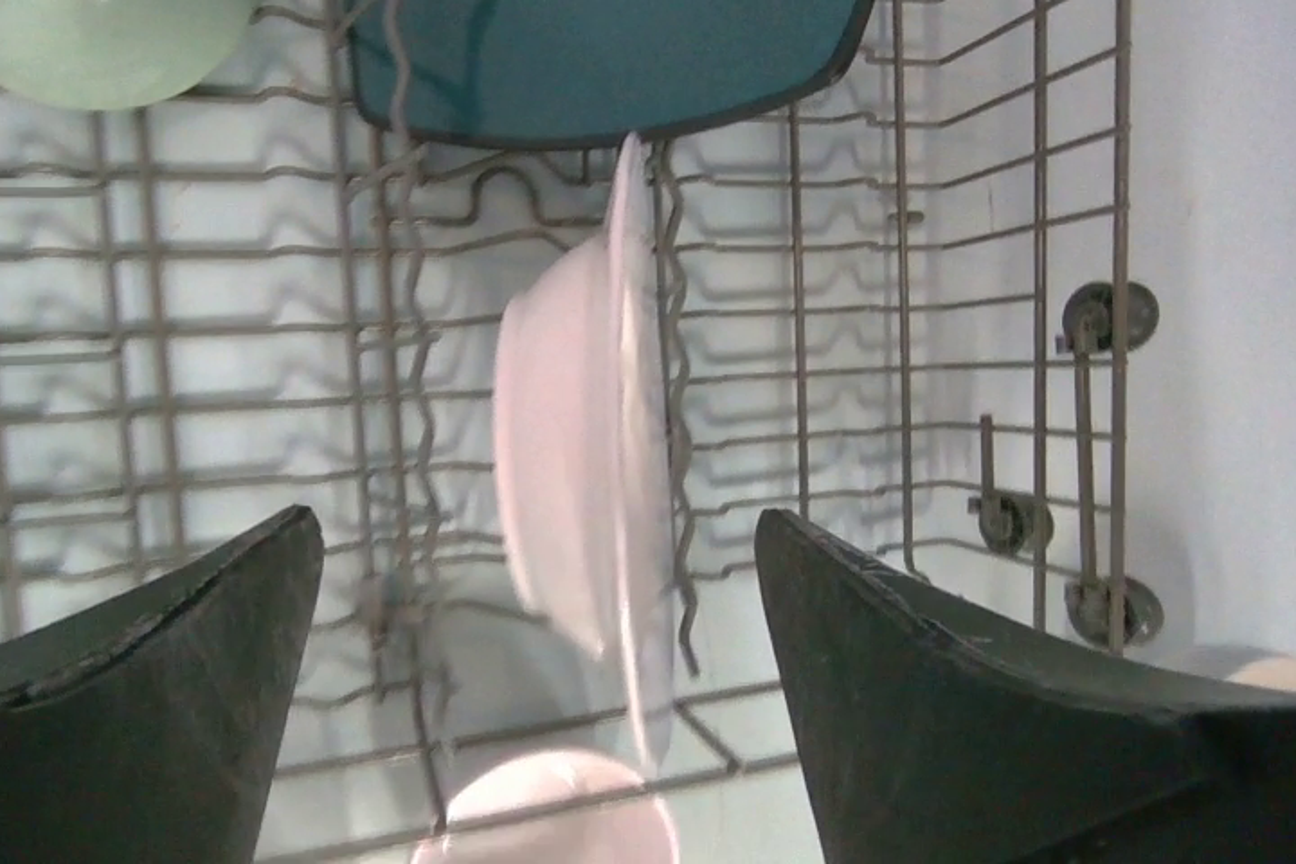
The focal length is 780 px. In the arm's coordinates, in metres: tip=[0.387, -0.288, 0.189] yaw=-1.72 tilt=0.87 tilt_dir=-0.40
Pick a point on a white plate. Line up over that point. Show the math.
White plate: at (580, 418)
Going straight down, the gripper lands at: (416, 459)
Error right in the picture ≈ 0.017 m
Error up in the picture ≈ 0.020 m
Picture right, in the arm's axes = (cos(yaw), sin(yaw)) = (cos(-1.72), sin(-1.72)) = (-0.149, -0.989)
Picture up, in the arm's axes = (-sin(yaw), cos(yaw)) = (0.989, -0.149)
Move = error right × picture right + error up × picture up = 0.017 × (-0.149, -0.989) + 0.020 × (0.989, -0.149) = (0.017, -0.020) m
New position = tip + move = (0.387, -0.288) + (0.017, -0.020) = (0.404, -0.308) m
Length of the move = √(0.017² + (-0.020)²) = 0.026 m
Lined up already (within 0.02 m)? 0.026 ≥ 0.02, so no
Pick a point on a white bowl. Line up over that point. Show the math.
White bowl: at (616, 832)
Going straight down, the gripper lands at: (416, 459)
Error right in the picture ≈ 0.082 m
Error up in the picture ≈ -0.164 m
Picture right, in the arm's axes = (cos(yaw), sin(yaw)) = (cos(-1.72), sin(-1.72)) = (-0.149, -0.989)
Picture up, in the arm's axes = (-sin(yaw), cos(yaw)) = (0.989, -0.149)
Move = error right × picture right + error up × picture up = 0.082 × (-0.149, -0.989) + (-0.164) × (0.989, -0.149) = (-0.174, -0.057) m
New position = tip + move = (0.387, -0.288) + (-0.174, -0.057) = (0.213, -0.345) m
Length of the move = √((-0.174)² + (-0.057)²) = 0.183 m
Lined up already (within 0.02 m)? 0.183 ≥ 0.02, so no
